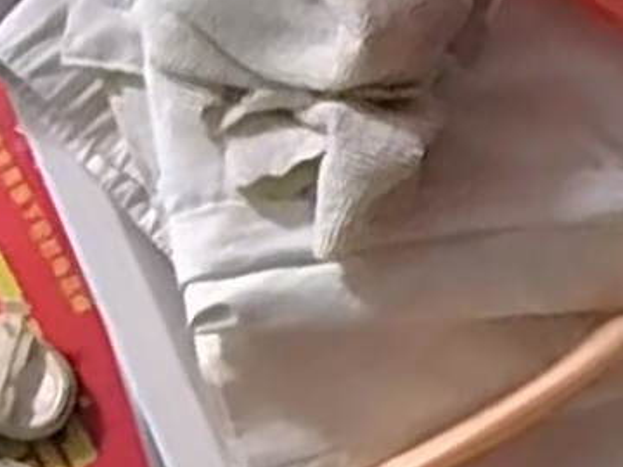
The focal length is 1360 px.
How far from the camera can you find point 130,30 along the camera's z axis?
0.45m

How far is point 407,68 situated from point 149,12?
9.3 centimetres

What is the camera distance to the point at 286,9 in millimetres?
412

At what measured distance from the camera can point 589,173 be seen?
42.3 centimetres

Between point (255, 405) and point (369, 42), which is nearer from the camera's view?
point (369, 42)

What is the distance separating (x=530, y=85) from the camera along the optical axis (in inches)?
17.43

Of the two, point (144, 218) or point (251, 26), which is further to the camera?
point (144, 218)

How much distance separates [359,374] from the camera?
434 millimetres

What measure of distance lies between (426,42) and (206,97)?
7.1 cm

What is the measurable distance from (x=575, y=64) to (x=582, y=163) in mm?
40

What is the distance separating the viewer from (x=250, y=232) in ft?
1.39

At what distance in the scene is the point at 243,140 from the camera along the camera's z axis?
42.6 centimetres

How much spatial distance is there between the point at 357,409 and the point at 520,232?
7.7 centimetres

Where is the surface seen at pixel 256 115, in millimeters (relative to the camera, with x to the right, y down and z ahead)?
(-17, -37, 424)

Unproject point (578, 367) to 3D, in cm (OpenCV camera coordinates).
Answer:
(8.3, 4.2, 41.9)

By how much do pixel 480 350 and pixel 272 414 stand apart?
69 millimetres

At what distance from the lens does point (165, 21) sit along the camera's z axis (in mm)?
430

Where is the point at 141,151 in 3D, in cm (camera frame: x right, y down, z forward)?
(-5.5, -2.7, 44.8)

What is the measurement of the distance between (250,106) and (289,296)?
2.36 inches

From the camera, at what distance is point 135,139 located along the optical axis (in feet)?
1.47
